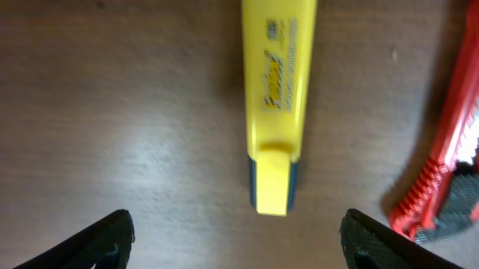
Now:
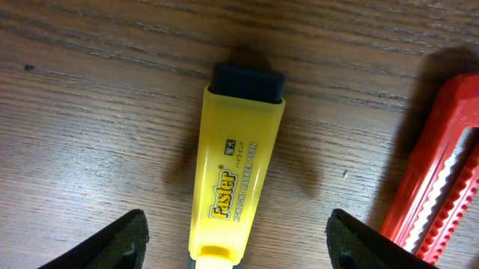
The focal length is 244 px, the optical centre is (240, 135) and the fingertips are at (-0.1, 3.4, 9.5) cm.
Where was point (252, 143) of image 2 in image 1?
[292, 20]
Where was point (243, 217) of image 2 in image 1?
[294, 106]
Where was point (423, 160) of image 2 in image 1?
out of view
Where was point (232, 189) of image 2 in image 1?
[280, 76]
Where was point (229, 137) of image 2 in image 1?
[269, 16]
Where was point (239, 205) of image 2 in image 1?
[289, 94]
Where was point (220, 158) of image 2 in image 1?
[264, 42]
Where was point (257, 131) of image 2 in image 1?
[294, 5]
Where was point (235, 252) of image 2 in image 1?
[291, 146]
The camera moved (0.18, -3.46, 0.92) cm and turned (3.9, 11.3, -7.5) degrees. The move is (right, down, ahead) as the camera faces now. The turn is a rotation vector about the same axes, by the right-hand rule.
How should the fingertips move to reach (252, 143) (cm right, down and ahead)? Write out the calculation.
Same point in image 1: (292, 20)
Lens distortion: small
Corrected for the turn = (292, 20) rotated by (-3.9, -11.3, 7.5) degrees = (255, 47)
Disparity in y = 47 - 143 = -96 px
Pixels from centre = 47 - 135 = -88 px
Depth = (focal length * move down - pixels from centre * move ahead) / disparity = (244 * (-3.46) - (-88) * 0.92) / (-96) = (-844.24 - (-80.96)) / (-96) = -763.28 / (-96) = 8.0 cm
Right of the camera = (x - centre x) * depth / focal length = (252 - 240) * 8.0 / 244 = 0.4 cm
Down from the camera = (y - centre y) * depth / focal length = (143 - 135) * 8.0 / 244 = 0.3 cm
Offset = (right, down, depth) - fingertips = (0.4, 0.3, 8.0) - (-0.1, 3.4, 9.5) = (0.5, -3.1, -1.5) cm
Between the fingers? no
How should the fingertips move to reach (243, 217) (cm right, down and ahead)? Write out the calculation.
Same point in image 1: (294, 106)
Lens distortion: small
Corrected for the turn = (294, 106) rotated by (-3.9, -11.3, 7.5) degrees = (247, 127)
Disparity in y = 127 - 217 = -90 px
Pixels from centre = 127 - 135 = -8 px
Depth = (focal length * move down - pixels from centre * move ahead) / disparity = (244 * (-3.46) - (-8) * 0.92) / (-90) = (-844.24 - (-7.36)) / (-90) = -836.88 / (-90) = 9.3 cm
Right of the camera = (x - centre x) * depth / focal length = (243 - 240) * 9.3 / 244 = 0.1 cm
Down from the camera = (y - centre y) * depth / focal length = (217 - 135) * 9.3 / 244 = 3.1 cm
Offset = (right, down, depth) - fingertips = (0.1, 3.1, 9.3) - (-0.1, 3.4, 9.5) = (0.2, -0.3, -0.2) cm
Between the fingers? yes
